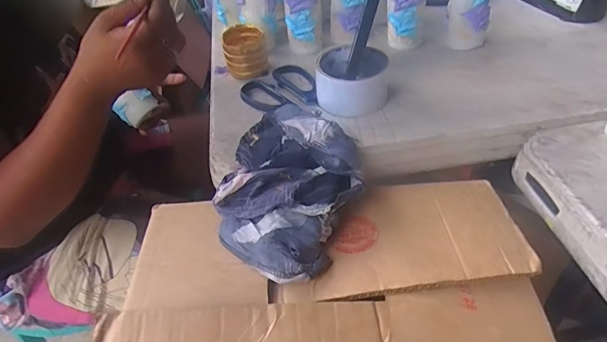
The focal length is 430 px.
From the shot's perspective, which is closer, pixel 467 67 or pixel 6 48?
pixel 6 48

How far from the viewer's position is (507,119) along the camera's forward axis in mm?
469

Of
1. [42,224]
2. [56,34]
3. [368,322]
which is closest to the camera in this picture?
[368,322]

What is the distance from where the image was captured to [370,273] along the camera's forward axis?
0.379 metres

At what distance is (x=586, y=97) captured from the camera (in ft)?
1.621

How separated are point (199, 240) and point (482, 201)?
28.5cm

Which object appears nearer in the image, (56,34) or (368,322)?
(368,322)

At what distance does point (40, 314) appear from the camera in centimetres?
62.8

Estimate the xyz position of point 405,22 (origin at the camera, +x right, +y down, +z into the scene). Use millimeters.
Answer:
(135, -198, 570)

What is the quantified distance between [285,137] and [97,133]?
0.232 metres

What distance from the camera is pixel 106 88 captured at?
1.494 feet

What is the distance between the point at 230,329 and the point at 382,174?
223mm

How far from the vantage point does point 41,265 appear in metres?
0.627

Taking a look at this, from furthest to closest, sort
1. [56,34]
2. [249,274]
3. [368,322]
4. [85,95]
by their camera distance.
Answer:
1. [56,34]
2. [85,95]
3. [249,274]
4. [368,322]

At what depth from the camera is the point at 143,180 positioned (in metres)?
0.814

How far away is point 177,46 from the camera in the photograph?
17.67 inches

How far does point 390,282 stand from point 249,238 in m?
0.130

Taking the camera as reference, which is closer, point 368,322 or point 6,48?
point 368,322

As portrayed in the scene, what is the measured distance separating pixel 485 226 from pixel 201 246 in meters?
0.272

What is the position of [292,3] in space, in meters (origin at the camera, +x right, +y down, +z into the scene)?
(-0.015, -0.218, 0.561)

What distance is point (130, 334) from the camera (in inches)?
13.32

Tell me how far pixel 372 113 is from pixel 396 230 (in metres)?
0.148

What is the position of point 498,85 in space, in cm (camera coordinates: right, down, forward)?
(23.7, -10.3, 52.1)
